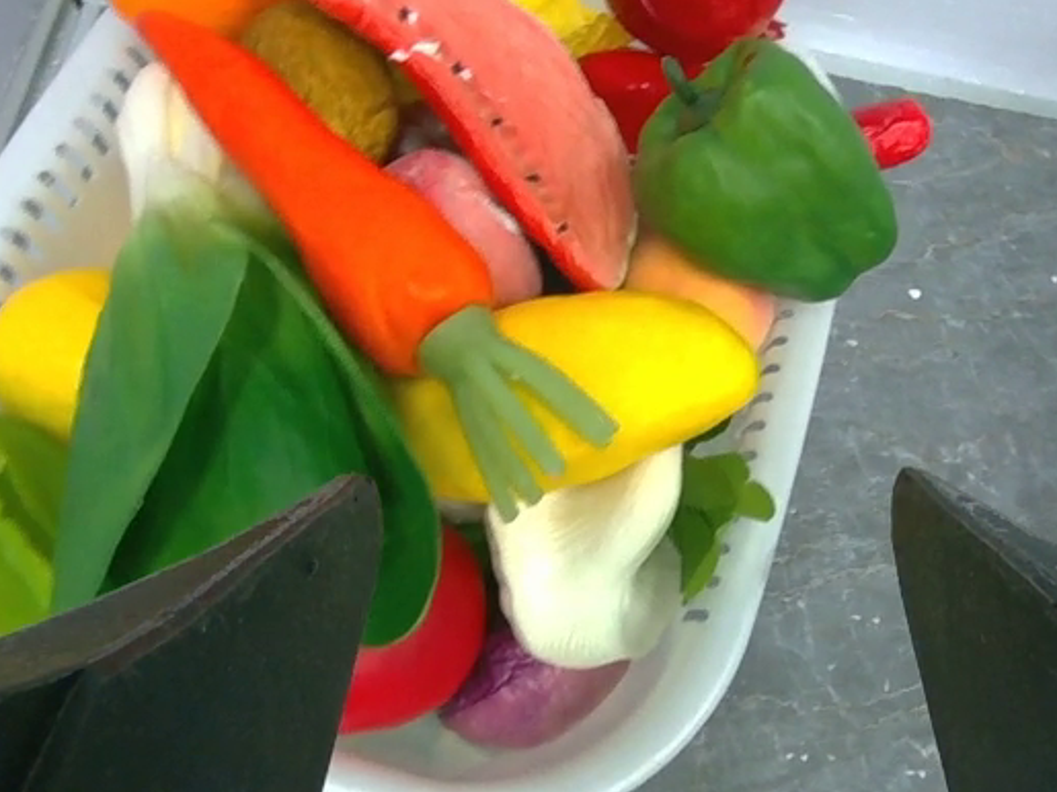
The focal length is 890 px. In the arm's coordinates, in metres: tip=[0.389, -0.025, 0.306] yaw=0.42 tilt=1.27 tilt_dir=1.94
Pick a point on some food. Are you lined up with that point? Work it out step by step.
Food: at (583, 366)
Going straight down, the gripper lands at: (556, 606)
Offset right in the picture ≈ 0.002 m
Offset up in the picture ≈ 0.061 m
Picture right, in the arm's axes = (cos(yaw), sin(yaw)) = (cos(0.42), sin(0.42)) = (0.913, 0.408)
Picture up, in the arm's axes = (-sin(yaw), cos(yaw)) = (-0.408, 0.913)
Move = offset right × picture right + offset up × picture up = 0.002 × (0.913, 0.408) + 0.061 × (-0.408, 0.913) = (-0.023, 0.057) m
Goal = tip + move = (0.389, -0.025) + (-0.023, 0.057) = (0.366, 0.032) m
Distance to move = √((-0.023)² + 0.057²) = 0.061 m
Lined up (within 0.02 m)? 0.061 ≥ 0.02, so no
